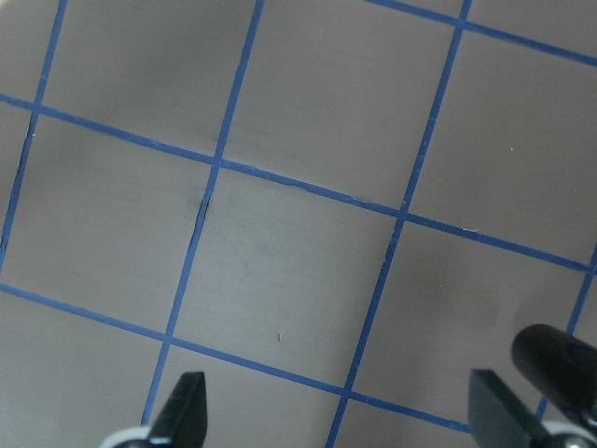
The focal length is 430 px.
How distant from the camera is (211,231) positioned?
1.788ft

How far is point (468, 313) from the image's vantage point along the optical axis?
536 millimetres

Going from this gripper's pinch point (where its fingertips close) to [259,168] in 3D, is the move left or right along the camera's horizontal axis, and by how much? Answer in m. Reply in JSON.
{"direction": "left", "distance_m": 0.065}

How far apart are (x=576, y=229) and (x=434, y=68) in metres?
0.260

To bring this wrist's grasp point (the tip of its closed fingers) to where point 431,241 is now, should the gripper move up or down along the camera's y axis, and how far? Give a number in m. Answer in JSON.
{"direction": "up", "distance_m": 0.036}

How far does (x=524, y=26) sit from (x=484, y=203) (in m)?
0.214

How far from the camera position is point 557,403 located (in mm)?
391

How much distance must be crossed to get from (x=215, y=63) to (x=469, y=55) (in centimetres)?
30.8

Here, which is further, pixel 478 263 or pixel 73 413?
pixel 73 413

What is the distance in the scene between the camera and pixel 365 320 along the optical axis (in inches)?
21.39

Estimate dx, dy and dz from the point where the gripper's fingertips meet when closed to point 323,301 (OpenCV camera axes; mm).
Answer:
(14, 41, 384)

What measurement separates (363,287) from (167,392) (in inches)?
11.37

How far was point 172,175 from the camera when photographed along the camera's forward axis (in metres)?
0.542

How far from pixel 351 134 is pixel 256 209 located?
14.8 centimetres

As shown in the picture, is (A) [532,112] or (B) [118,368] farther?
(B) [118,368]

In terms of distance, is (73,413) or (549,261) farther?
(73,413)

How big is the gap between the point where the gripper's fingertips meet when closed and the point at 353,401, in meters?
0.429

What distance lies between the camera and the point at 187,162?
540 mm

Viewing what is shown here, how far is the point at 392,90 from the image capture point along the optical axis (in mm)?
523

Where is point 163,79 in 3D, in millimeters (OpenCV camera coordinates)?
(-172, -178, 535)

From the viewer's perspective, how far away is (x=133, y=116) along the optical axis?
0.540 m

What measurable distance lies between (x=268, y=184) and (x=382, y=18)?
24.3 cm

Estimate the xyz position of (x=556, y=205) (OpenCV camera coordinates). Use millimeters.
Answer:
(308, -21, 523)

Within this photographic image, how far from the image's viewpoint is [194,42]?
0.530 metres

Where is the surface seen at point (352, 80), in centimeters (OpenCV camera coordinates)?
(6.0, -17.3, 52.4)
